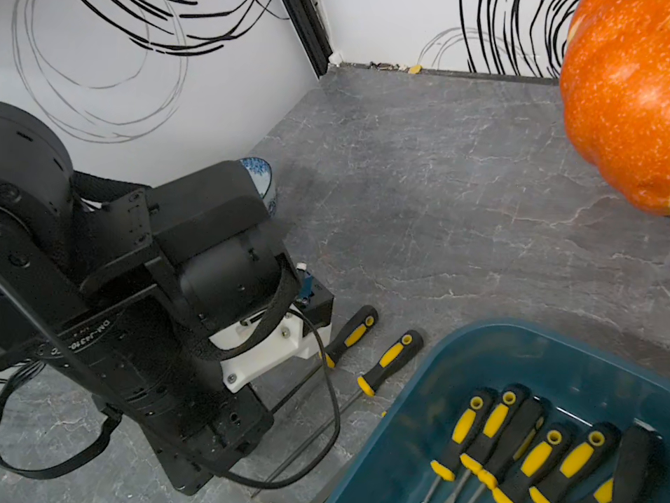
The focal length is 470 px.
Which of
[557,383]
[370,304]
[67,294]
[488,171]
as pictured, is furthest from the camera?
[488,171]

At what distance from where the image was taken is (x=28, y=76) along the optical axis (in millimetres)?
587

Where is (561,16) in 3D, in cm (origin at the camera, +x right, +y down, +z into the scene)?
(24.4, -23.3, 50.8)

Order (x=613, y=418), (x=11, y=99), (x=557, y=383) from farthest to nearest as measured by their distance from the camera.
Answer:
1. (x=11, y=99)
2. (x=557, y=383)
3. (x=613, y=418)

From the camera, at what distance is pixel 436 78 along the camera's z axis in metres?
0.622

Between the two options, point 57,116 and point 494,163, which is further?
point 57,116

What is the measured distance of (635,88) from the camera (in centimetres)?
28.4

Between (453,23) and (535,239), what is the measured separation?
33.7 centimetres

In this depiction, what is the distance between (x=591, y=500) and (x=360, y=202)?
357 millimetres

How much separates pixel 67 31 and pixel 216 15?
0.191 metres

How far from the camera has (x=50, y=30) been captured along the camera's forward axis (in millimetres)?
590

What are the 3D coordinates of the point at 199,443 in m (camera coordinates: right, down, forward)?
(-0.081, 0.109, 0.284)

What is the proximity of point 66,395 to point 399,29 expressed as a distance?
597 millimetres

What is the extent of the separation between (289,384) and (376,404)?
0.088 meters

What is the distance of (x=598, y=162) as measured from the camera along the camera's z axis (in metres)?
0.331

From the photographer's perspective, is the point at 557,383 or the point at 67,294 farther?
the point at 557,383

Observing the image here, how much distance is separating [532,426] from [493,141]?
30.5 cm

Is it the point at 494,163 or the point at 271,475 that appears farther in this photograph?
the point at 494,163

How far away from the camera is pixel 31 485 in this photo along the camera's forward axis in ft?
1.535

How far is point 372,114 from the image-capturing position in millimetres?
633

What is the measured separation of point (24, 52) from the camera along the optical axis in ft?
1.901

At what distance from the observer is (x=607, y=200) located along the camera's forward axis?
38.4 centimetres

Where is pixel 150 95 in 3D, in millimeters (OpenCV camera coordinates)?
(-241, -190, 671)
